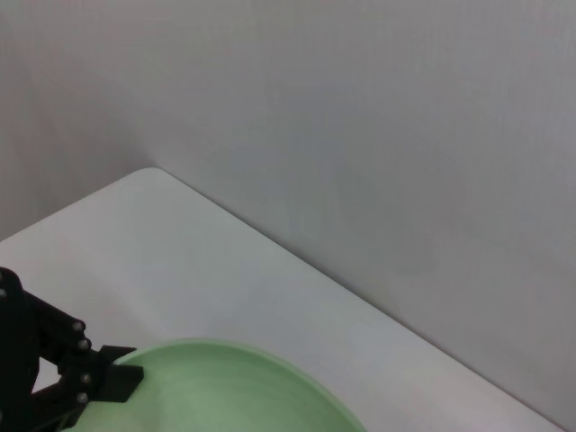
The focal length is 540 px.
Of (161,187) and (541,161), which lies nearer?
(541,161)

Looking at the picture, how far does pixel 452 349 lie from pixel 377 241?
114mm

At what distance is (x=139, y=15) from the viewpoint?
55.7 cm

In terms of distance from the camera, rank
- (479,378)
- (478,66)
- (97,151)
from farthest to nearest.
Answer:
1. (97,151)
2. (479,378)
3. (478,66)

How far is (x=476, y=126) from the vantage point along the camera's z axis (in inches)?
13.35

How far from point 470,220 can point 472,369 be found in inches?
6.18

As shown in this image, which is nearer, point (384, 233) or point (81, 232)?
point (384, 233)

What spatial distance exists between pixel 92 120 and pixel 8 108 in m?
0.260

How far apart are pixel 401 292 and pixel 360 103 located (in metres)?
0.181

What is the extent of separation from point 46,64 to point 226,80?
438 millimetres

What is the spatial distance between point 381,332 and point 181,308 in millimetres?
202

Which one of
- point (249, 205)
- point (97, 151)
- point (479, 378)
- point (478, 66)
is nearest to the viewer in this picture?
point (478, 66)

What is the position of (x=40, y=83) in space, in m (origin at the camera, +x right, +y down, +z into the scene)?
(-0.405, -0.214, 0.878)

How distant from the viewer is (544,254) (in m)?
0.353

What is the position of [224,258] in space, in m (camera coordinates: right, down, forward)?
(-0.077, 0.046, 0.605)

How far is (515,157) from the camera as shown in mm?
331

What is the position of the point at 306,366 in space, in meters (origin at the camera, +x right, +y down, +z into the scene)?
(0.011, 0.133, 0.486)

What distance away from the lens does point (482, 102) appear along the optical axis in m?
0.327

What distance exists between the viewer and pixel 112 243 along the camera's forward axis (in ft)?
2.123

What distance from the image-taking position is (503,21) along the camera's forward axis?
29.6cm

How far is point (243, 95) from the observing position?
1.664ft

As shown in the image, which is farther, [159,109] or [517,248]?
[159,109]

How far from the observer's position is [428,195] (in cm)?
40.0
